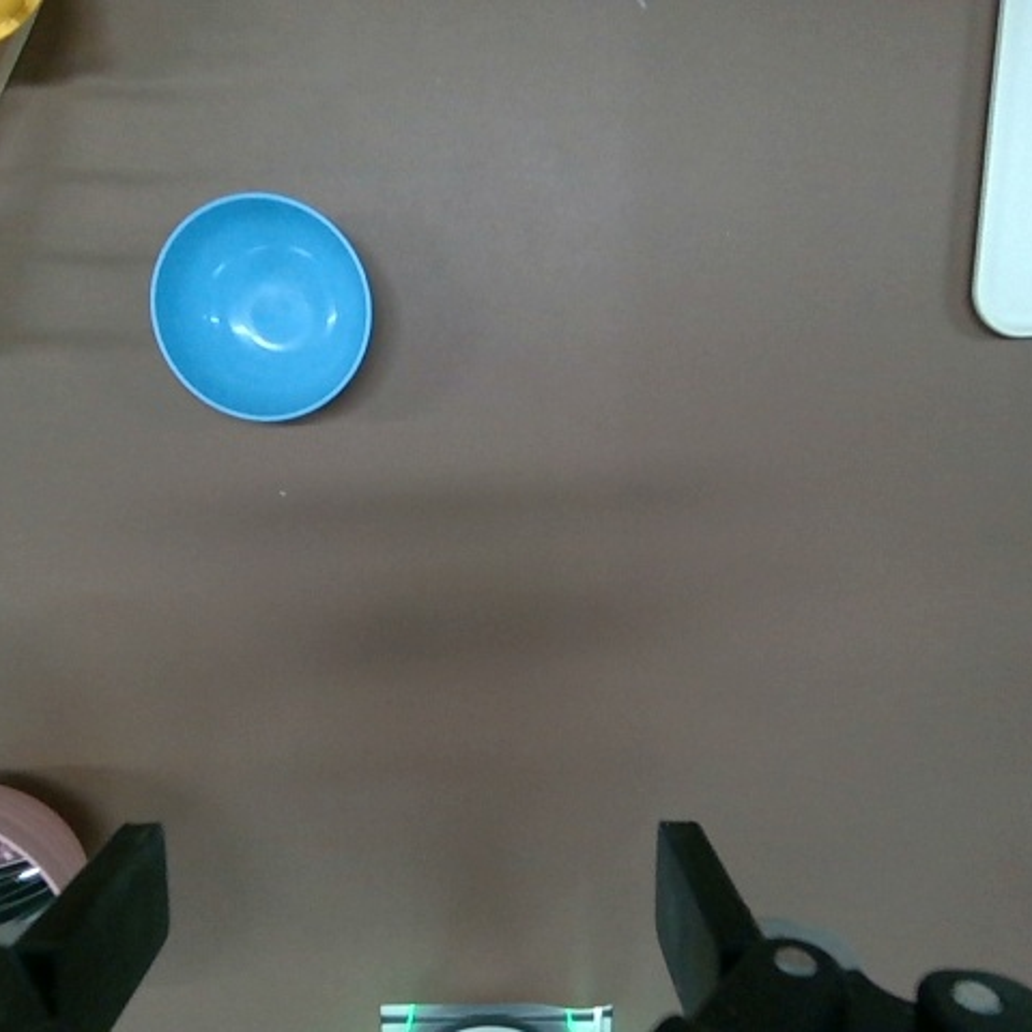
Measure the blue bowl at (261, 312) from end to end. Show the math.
Actual size ≈ 13.4 cm
Endpoints: (261, 194), (261, 420)
Size in the image = 420 - 194 = 226 px
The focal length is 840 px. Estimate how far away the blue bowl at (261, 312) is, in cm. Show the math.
Distance = focal length · actual size / size in the image = 840 · 13.4 / 226 = 49.8 cm
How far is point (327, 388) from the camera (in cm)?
52.2
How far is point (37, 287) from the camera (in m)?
0.549
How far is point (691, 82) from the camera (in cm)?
51.8
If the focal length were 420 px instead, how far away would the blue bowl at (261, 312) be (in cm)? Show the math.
Distance = focal length · actual size / size in the image = 420 · 13.4 / 226 = 24.9 cm
